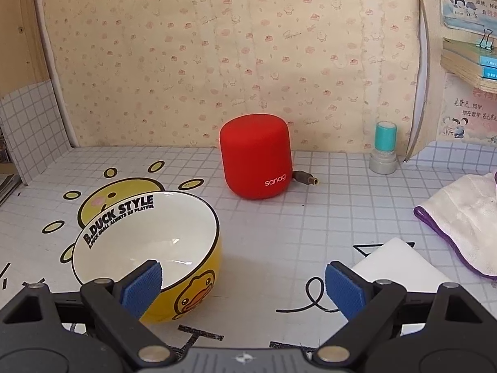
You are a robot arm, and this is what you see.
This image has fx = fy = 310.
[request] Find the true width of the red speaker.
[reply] 7.6 centimeters
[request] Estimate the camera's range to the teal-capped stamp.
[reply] 36.1 centimeters
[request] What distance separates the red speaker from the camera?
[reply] 32.1 centimeters
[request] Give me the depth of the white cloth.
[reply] 25.6 centimeters
